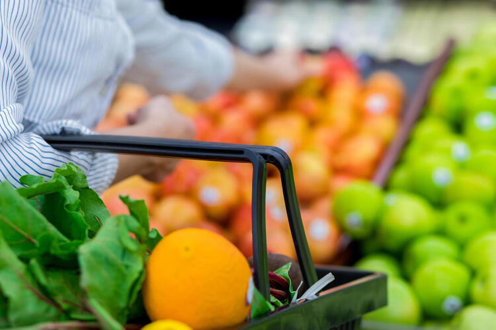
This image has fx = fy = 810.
Which lies at the greater depth: the black basket handle or the green apple at pixel (441,286)? Return JSON.
=> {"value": "green apple"}
Range to the leafy green at pixel (113,266)? Measure in inches. Return JSON.
=> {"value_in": 25.3}
Give the depth of point (32,150) relative to the camera. Measure in inches. Return JSON.
=> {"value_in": 29.5}
What is the distance between the camera and point (110,239)? Measure in inches. Return JSON.
=> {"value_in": 25.5}
